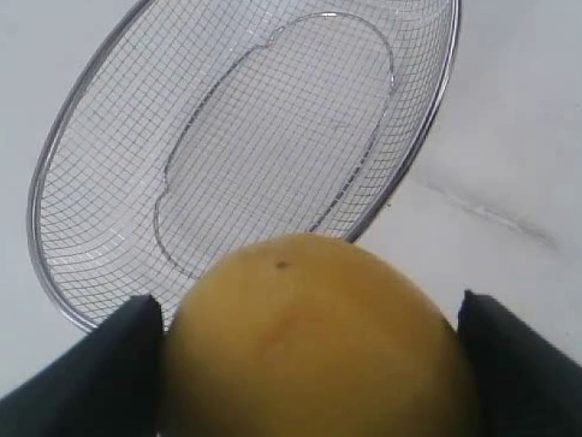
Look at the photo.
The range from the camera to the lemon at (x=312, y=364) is 9.1 centimeters.
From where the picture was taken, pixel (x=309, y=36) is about 42.2 centimeters away.
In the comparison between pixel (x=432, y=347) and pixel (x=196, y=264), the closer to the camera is pixel (x=432, y=347).
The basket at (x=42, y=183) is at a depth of 35.5 centimeters.
